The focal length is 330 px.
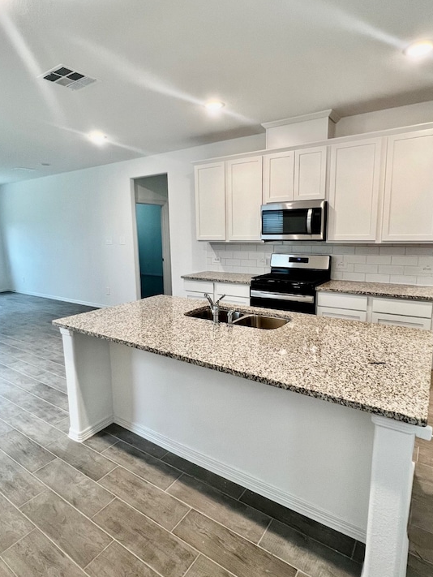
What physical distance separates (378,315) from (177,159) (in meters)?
3.48

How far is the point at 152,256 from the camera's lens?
737cm

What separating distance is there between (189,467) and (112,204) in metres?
4.78

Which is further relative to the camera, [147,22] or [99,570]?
[147,22]

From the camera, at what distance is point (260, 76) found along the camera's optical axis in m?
2.50

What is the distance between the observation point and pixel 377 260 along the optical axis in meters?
3.53

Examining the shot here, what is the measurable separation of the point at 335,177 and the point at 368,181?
32 centimetres

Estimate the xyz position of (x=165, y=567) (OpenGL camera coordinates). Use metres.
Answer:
(-0.23, -1.24, -1.47)

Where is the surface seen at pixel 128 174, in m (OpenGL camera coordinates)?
(-1.48, 1.91, -5.43)

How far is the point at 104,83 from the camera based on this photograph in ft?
8.43

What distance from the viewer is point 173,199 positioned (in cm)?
496

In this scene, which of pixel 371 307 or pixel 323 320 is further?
pixel 371 307

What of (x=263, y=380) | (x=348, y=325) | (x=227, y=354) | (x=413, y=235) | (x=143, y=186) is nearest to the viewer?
(x=263, y=380)

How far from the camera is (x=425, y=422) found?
3.36 feet

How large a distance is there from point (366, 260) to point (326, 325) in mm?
1922

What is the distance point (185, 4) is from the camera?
66.8 inches

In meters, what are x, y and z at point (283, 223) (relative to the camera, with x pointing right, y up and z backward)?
(0.73, 0.72, -3.59)

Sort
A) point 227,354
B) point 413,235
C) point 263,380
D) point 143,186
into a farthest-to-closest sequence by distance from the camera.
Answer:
1. point 143,186
2. point 413,235
3. point 227,354
4. point 263,380

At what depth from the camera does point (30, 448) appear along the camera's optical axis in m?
2.31

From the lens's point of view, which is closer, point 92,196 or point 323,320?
point 323,320

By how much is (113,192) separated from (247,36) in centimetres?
422

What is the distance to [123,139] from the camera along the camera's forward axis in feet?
13.6

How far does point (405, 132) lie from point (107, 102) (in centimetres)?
271
